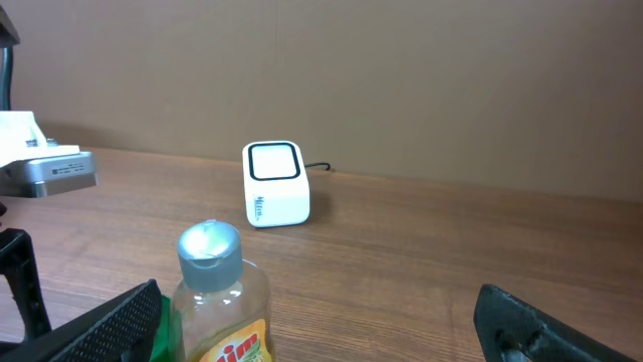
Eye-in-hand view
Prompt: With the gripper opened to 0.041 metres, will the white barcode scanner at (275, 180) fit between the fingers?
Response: no

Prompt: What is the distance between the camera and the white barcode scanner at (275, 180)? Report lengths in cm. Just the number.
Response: 46.4

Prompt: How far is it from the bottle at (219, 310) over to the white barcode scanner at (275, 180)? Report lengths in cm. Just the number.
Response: 30.3

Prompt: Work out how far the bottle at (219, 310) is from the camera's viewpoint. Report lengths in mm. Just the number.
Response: 169

